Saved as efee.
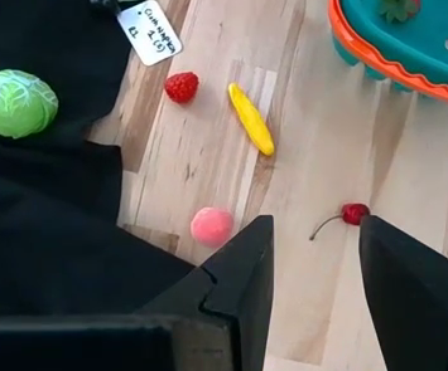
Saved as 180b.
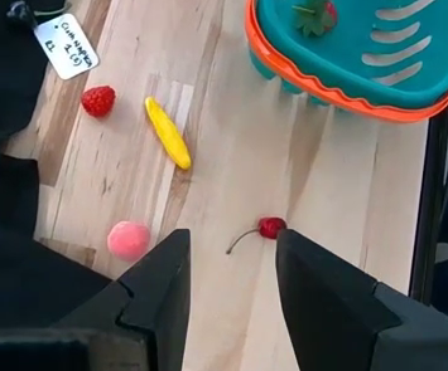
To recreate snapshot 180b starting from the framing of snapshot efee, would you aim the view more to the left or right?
right
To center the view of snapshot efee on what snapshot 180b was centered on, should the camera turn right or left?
right
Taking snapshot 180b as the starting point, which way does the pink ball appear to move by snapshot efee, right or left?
right
